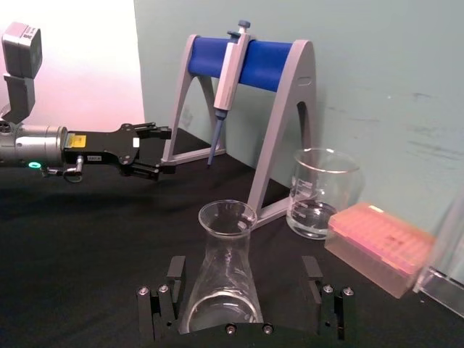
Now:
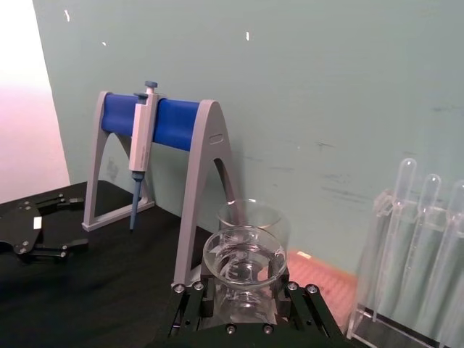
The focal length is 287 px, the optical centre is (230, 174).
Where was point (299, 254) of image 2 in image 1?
[371, 208]
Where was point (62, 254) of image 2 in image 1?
[156, 171]
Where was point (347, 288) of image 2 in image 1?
[422, 244]
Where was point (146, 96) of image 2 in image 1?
[238, 35]
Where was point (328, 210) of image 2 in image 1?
[412, 166]
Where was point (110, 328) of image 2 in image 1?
[188, 242]
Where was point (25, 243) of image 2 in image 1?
[127, 157]
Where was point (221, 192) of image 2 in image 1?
[296, 142]
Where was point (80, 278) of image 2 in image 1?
[161, 201]
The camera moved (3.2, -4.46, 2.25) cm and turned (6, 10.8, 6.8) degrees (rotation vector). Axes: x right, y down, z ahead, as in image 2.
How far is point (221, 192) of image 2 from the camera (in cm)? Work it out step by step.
Same point in image 1: (296, 142)
Lens distortion: small
Without the rotation = (296, 142) rotated by (-6, -10.8, -6.8) degrees = (238, 168)
Disparity in y = 168 - 192 = -24 px
Pixels from centre = 168 - 174 = -6 px
Depth = (focal length × move down - pixels from centre × move ahead) / disparity = (287 × (-4.46) - (-6) × 2.25) / (-24) = (-1280.02 - (-13.5)) / (-24) = -1266.52 / (-24) = 52.8 cm
